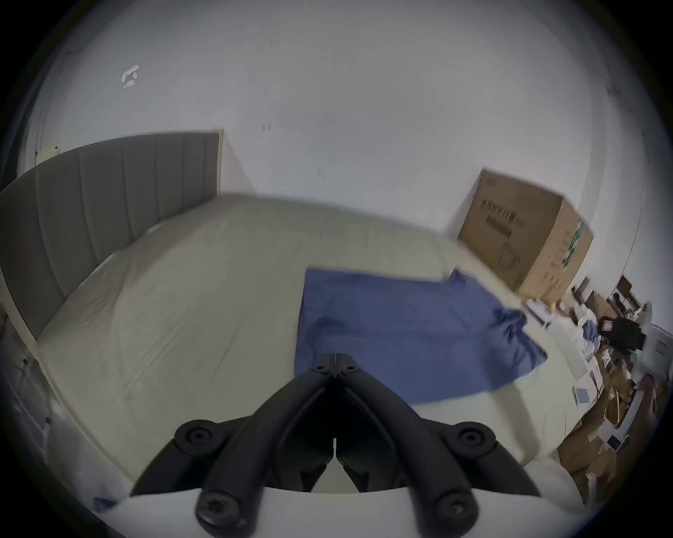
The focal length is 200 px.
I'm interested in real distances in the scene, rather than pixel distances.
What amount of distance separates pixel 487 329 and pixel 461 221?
914 mm

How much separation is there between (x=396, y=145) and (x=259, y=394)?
1.127 meters

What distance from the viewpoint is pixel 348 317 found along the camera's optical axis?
377 millimetres

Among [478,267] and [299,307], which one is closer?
[299,307]

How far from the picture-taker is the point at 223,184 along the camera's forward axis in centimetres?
98.5

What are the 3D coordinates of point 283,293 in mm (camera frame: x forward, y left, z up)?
(399, 110, -48)

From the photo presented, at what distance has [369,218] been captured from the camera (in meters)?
0.973

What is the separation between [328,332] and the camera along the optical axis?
337 mm

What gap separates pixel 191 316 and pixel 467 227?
4.456 feet

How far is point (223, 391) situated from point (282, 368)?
0.306ft

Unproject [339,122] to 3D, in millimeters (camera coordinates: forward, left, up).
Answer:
(824, -12, 743)

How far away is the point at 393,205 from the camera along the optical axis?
3.484ft

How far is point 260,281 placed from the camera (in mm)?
414

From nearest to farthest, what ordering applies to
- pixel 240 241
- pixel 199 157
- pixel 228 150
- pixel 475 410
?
pixel 475 410 → pixel 240 241 → pixel 199 157 → pixel 228 150

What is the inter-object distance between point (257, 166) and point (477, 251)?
1303 mm

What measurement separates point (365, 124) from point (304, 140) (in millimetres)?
323

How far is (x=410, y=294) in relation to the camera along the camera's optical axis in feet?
1.577

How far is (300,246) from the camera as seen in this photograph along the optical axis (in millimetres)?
577

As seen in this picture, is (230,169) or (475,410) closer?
(475,410)

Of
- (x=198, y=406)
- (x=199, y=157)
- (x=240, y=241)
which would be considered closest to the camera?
(x=198, y=406)

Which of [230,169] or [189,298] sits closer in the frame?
[189,298]

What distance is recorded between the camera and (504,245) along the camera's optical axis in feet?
2.393

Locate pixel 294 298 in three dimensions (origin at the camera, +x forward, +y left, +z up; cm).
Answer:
(39.3, 8.5, -5.8)
